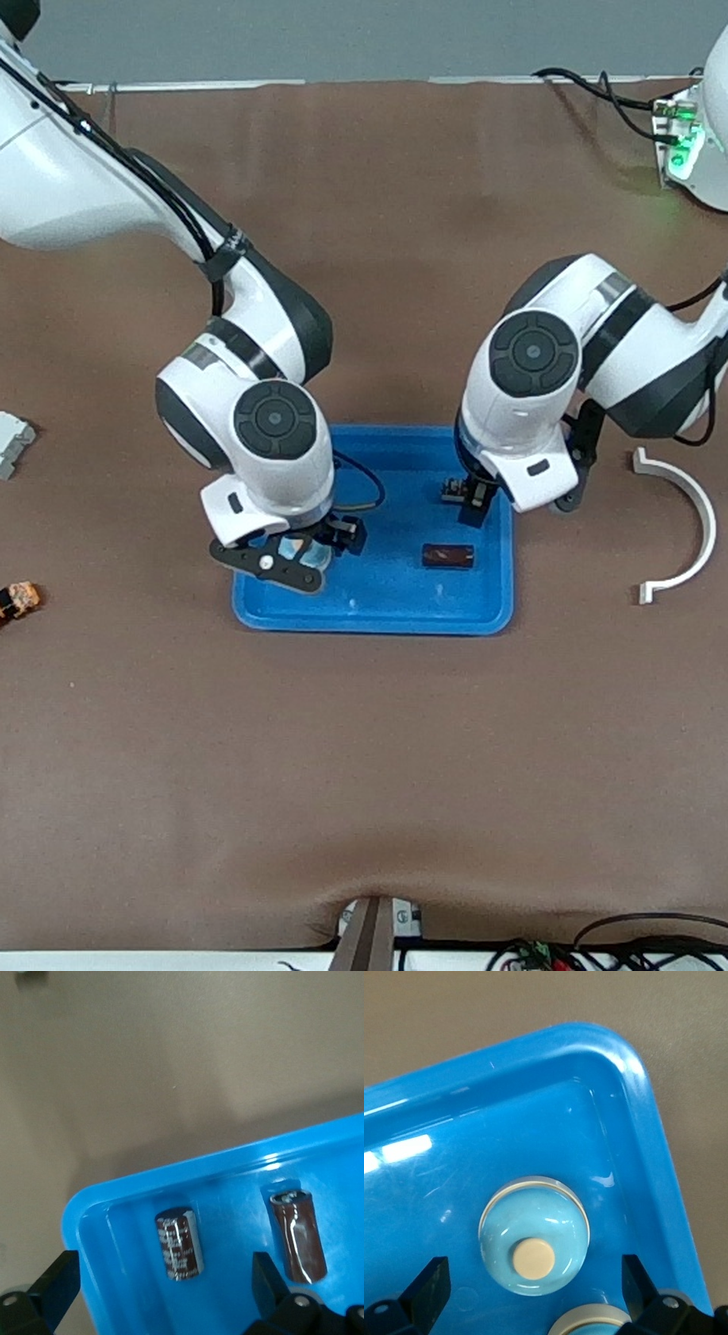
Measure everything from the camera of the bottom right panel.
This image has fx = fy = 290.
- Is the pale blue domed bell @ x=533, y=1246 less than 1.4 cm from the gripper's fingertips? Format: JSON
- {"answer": false}
